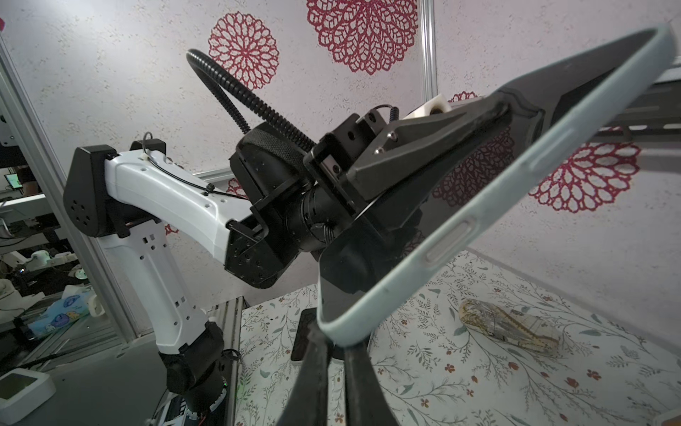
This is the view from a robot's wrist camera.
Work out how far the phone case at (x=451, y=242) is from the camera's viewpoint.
3.1in

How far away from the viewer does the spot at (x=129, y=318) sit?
24.9in

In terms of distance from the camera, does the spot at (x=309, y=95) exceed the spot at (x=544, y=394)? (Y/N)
Y

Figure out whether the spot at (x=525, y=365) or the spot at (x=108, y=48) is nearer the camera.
the spot at (x=525, y=365)

